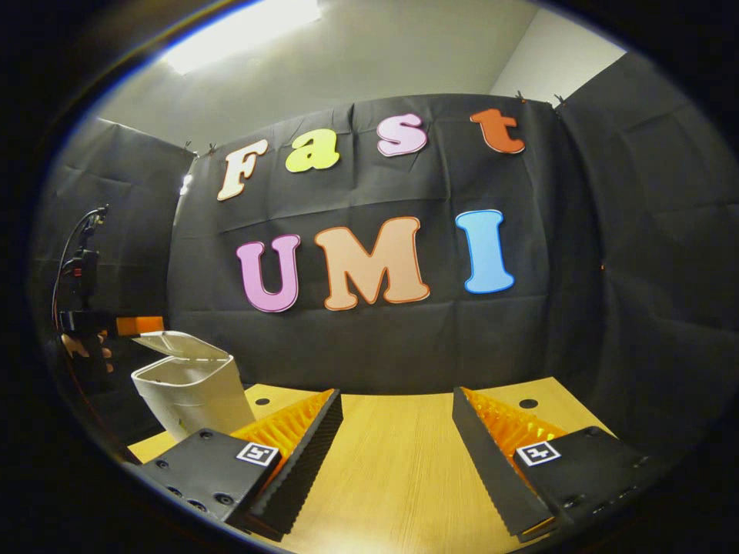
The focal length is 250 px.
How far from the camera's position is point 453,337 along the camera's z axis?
0.765 m

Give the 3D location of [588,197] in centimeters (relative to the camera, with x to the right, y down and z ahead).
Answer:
(82.0, -38.6, 66.1)

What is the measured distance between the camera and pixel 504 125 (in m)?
0.755

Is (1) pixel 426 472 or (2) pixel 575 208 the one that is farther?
(2) pixel 575 208

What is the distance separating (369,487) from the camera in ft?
1.031

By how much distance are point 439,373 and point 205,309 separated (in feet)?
3.111

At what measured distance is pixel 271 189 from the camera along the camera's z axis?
3.013ft

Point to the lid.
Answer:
[182,344]

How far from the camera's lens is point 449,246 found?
0.781 m

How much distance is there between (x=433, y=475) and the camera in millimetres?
332

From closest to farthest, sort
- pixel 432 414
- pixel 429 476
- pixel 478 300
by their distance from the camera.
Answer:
pixel 429 476 → pixel 432 414 → pixel 478 300

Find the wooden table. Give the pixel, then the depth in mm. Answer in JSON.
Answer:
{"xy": [394, 462], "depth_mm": 397}

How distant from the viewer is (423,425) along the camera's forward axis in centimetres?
54.2

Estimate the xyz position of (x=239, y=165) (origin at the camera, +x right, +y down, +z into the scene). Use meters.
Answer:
(-0.615, -0.602, 0.964)

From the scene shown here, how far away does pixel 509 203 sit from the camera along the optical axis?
74.3 centimetres

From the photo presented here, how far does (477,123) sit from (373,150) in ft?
1.436

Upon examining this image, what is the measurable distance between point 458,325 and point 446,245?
299 millimetres

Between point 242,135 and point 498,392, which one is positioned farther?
point 242,135

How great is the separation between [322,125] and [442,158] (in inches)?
21.39
